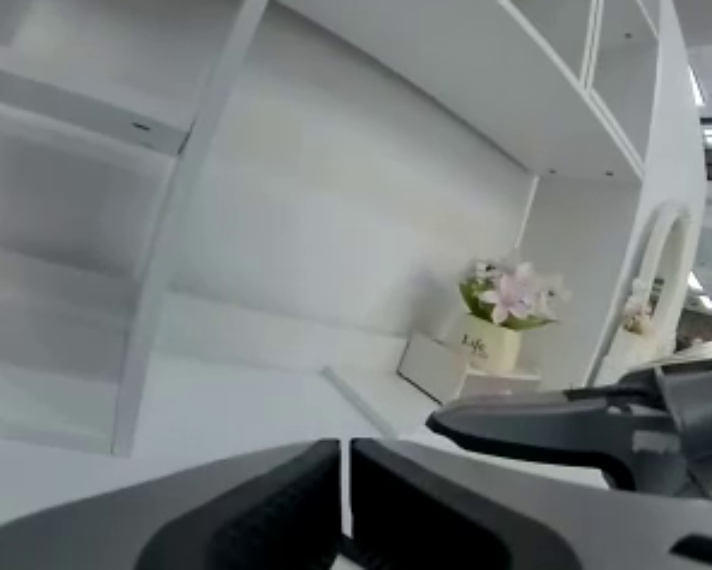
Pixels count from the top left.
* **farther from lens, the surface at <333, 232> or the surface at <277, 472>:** The surface at <333, 232>
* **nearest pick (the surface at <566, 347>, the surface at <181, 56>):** The surface at <181, 56>
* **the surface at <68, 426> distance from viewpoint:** 21.7 cm
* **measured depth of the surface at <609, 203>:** 61.7 cm
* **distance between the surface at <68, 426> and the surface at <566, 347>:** 75.6 cm
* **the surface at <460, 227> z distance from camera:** 69.3 cm
